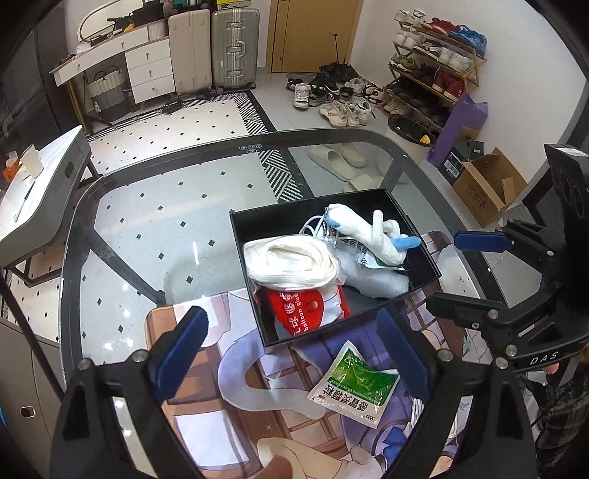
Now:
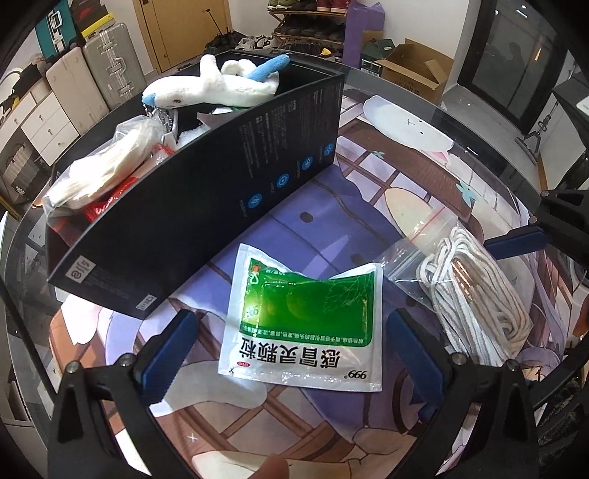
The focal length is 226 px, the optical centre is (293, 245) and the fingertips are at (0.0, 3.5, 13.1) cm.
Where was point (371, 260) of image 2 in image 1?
[397, 368]
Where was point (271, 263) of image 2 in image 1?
[356, 354]
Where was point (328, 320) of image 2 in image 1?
[370, 389]
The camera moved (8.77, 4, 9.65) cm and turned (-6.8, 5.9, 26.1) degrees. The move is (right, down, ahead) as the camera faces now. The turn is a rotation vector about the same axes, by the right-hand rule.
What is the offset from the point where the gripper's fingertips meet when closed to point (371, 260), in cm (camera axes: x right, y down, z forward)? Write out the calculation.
Same point in image 1: (397, 368)
Lens distortion: too large to triangulate
Estimated depth ≈ 12.5 cm
Right of the camera ≈ 4.5 cm
Down from the camera ≈ 0.9 cm
Offset = (right, down, depth) − fingertips = (4.5, 0.9, 12.5) − (0.0, 3.5, 13.1) = (4.5, -2.6, -0.6) cm
Between the fingers? no
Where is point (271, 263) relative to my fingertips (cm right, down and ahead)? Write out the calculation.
Same point in image 1: (356, 354)
Lens distortion: too large to triangulate
Estimated depth ≈ 11.2 cm
Right of the camera = (x − centre x) × depth ÷ focal length = (271 − 293) × 11.2 ÷ 226 = -1.1 cm
Down from the camera = (y − centre y) × depth ÷ focal length = (263 − 245) × 11.2 ÷ 226 = 0.9 cm
Offset = (right, down, depth) − fingertips = (-1.1, 0.9, 11.2) − (0.0, 3.5, 13.1) = (-1.1, -2.6, -1.9) cm
Between the fingers? no
